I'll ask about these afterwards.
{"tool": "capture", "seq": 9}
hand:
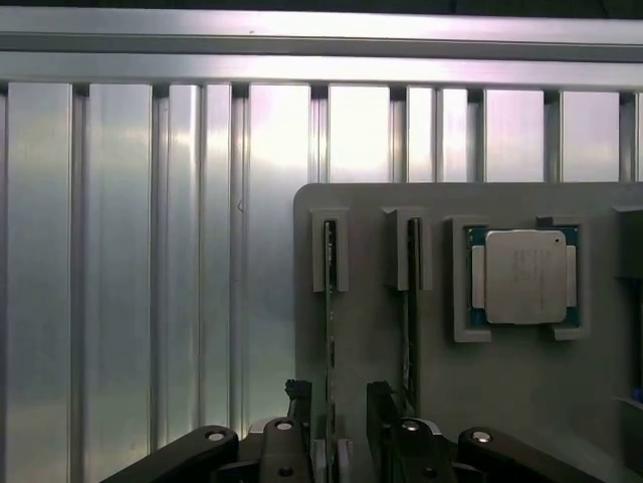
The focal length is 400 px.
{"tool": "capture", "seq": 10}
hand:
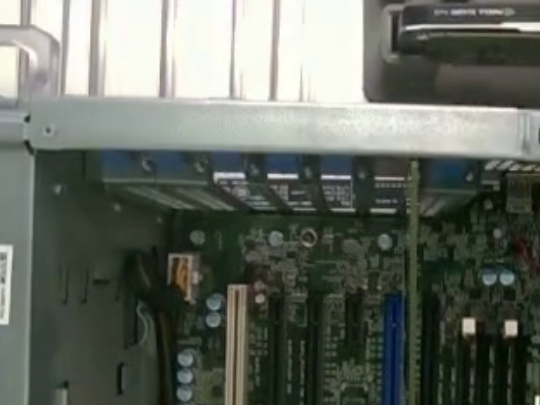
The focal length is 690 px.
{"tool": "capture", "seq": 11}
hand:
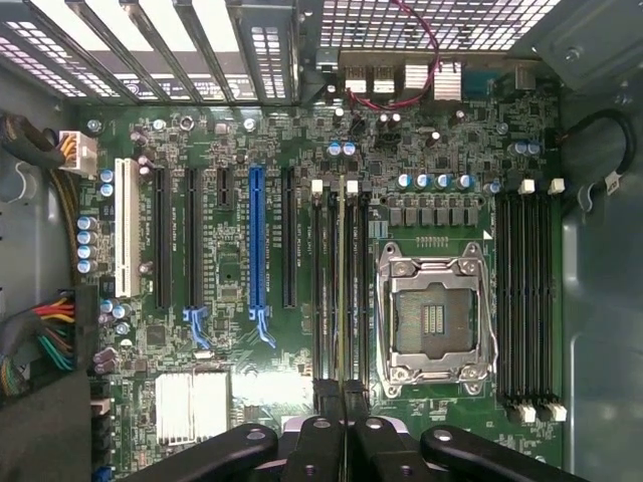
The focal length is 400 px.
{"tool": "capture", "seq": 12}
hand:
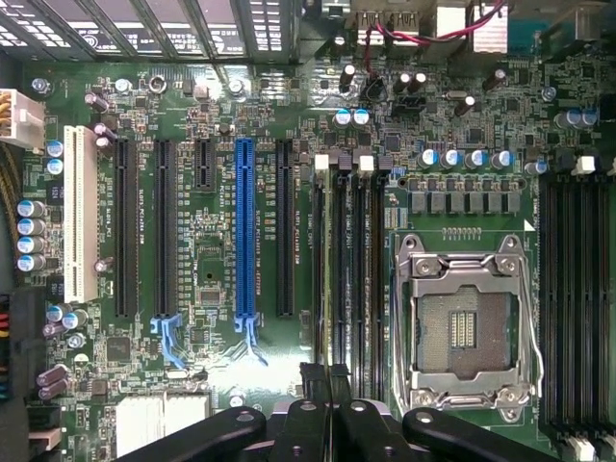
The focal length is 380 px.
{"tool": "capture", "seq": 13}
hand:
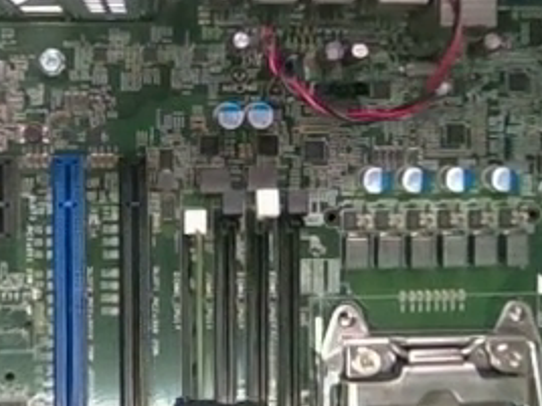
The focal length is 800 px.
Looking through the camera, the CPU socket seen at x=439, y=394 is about 27.0 cm away.
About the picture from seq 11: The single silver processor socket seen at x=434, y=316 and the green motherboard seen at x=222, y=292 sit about 14.2 cm from each other.
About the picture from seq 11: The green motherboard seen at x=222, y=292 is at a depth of 26.1 cm.
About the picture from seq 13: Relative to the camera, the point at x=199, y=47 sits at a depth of 25.2 cm.
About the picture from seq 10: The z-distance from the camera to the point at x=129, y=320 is 32.7 cm.
